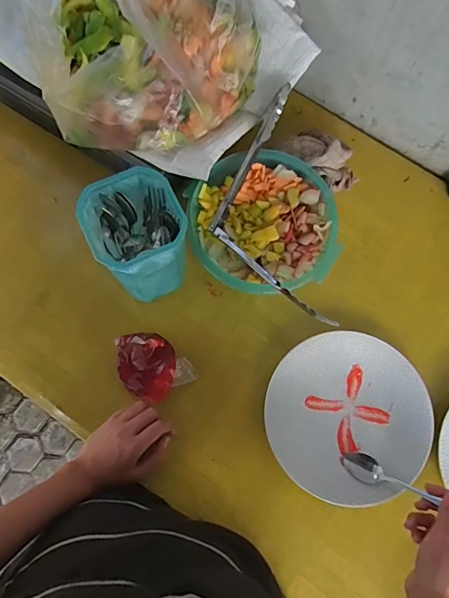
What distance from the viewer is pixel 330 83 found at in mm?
636

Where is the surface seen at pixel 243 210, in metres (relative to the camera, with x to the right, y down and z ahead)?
(0.025, -0.119, 0.571)

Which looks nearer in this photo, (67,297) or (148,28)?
(148,28)

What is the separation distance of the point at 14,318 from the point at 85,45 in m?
0.339

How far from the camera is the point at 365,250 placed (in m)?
0.606

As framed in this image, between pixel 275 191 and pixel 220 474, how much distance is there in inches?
14.68

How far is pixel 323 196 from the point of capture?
0.556 metres

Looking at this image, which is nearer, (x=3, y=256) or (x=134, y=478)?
(x=134, y=478)

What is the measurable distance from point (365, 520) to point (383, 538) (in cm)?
2.9

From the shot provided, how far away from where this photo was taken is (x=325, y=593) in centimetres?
48.8

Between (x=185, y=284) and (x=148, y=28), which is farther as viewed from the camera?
(x=185, y=284)

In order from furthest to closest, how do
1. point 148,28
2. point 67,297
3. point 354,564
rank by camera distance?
point 67,297 → point 354,564 → point 148,28

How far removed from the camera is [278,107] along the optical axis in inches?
21.61

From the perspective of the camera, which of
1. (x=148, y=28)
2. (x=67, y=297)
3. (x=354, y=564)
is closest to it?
(x=148, y=28)

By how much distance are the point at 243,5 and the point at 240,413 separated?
1.512 feet

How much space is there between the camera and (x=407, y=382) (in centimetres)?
53.5

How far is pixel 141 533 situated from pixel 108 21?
0.525 metres

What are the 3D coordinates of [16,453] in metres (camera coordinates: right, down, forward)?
(-0.602, 0.447, 1.223)

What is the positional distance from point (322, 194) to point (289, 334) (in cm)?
19.0

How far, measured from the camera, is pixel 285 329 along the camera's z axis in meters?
0.570

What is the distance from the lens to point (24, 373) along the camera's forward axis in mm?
537

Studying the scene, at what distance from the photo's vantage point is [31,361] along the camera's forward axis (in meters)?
0.540

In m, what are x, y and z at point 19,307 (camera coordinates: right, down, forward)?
(-0.271, 0.011, 0.558)
